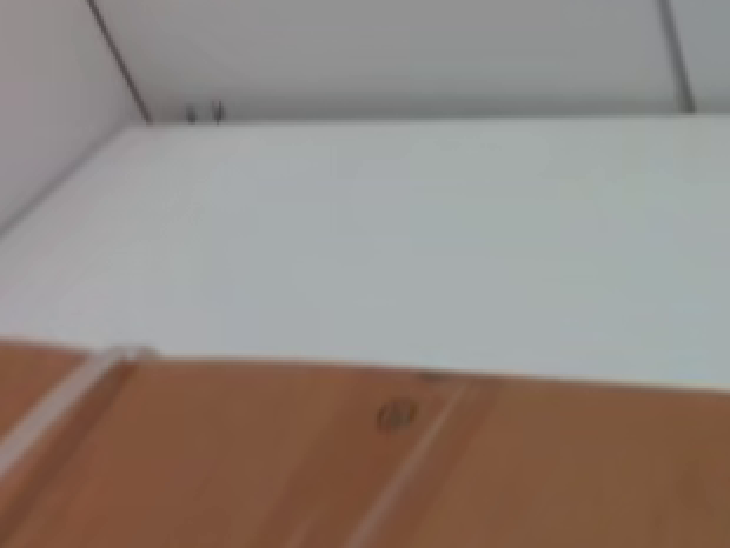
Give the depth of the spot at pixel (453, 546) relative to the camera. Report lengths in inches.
~20.0 inches.
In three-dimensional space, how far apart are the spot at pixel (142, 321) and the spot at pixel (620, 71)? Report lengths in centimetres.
~29.5 centimetres.
